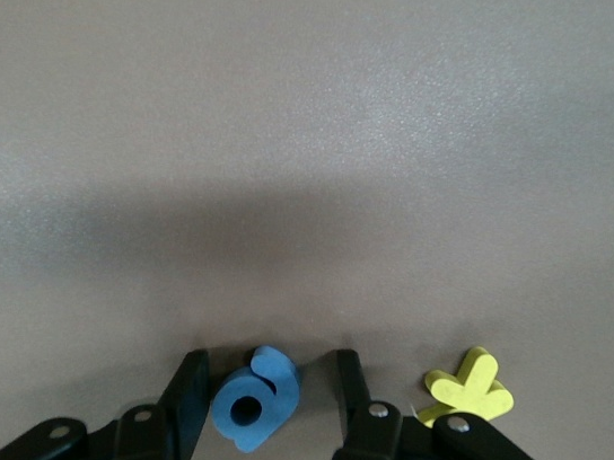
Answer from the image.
How far off is the spot at pixel (292, 277) from whoever took this picture in centimetres? Answer in JSON. -> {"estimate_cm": 15.1}
distance camera the blue letter located at (253, 399)
Give it in centimetres. Answer in JSON. -> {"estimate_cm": 15.2}
Guess how far the spot at pixel (265, 129) is from the lens. Give it in centimetres. Answer in JSON. -> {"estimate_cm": 14.5}
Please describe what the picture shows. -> The picture shows a blue piece and a yellow piece, both shaped like toy letters, near two black gripper fingers on a plain grey surface.
Check whether the distance from the camera to the yellow letter located at (466, 388) is below 7.8 cm. Answer in JSON. -> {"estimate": false}
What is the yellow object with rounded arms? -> It is a thick, flat shape with rounded arms that resembles a toy letter.
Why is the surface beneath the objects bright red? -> The surface is not bright red; it is grey.
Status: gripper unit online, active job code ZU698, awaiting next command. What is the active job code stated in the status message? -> ZU698
